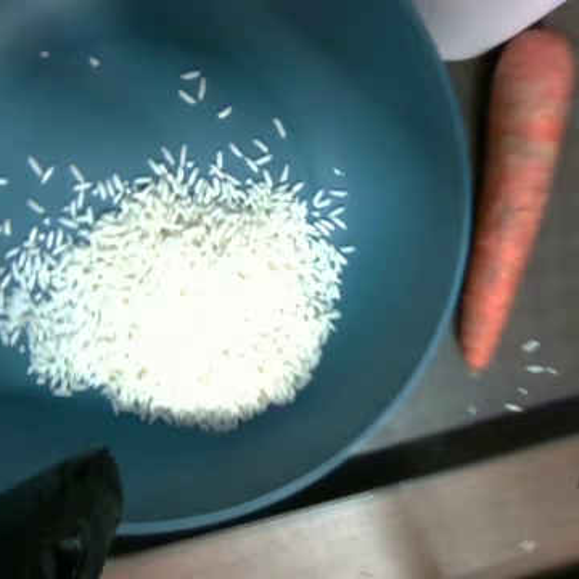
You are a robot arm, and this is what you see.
In the photo, does the orange carrot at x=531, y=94 appear to the left of the hand? No
How far should I advance the hand so its fingertips are level with the orange carrot in centimetres? Leave out the unit. 12
